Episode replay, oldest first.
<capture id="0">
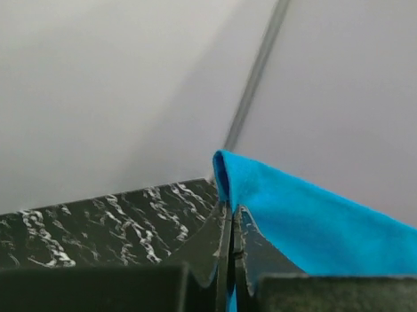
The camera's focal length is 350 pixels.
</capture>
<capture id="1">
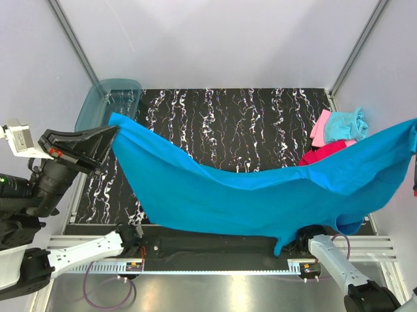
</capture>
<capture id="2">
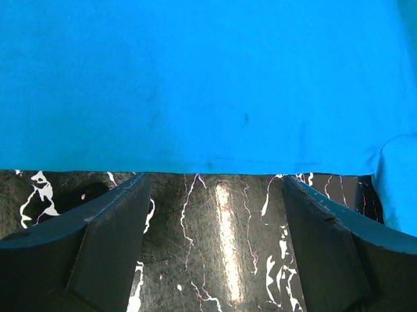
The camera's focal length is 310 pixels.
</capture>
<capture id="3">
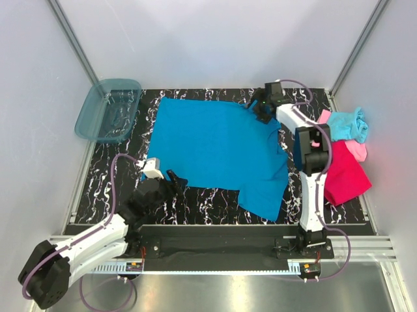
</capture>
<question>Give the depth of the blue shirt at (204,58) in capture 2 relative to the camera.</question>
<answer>About 23.6 cm from the camera.</answer>
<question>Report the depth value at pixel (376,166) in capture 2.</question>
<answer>It's roughly 32.3 cm from the lens.</answer>
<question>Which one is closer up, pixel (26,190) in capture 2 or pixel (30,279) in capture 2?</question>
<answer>Pixel (30,279) in capture 2 is nearer.</answer>
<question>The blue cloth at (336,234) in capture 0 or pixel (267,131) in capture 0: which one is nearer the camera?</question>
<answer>That's the blue cloth at (336,234) in capture 0.</answer>
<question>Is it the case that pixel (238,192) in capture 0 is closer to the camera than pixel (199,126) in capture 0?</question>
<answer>Yes.</answer>
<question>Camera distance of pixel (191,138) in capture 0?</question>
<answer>The depth is 112.2 cm.</answer>
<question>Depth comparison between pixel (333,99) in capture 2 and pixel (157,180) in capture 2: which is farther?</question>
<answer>Pixel (333,99) in capture 2, I'd say.</answer>
